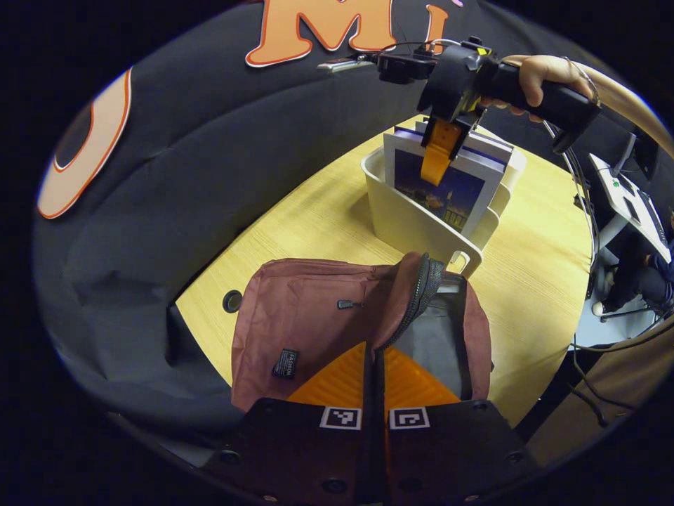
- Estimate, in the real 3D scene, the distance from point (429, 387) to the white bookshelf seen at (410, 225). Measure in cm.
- 29.6 cm.
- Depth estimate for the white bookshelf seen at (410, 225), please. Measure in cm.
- 34.0 cm.
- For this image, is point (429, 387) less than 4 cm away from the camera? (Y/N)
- N.
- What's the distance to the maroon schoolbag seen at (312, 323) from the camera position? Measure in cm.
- 31.3 cm.
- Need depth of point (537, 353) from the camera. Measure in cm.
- 25.3 cm.
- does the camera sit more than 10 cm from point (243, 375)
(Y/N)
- Y.
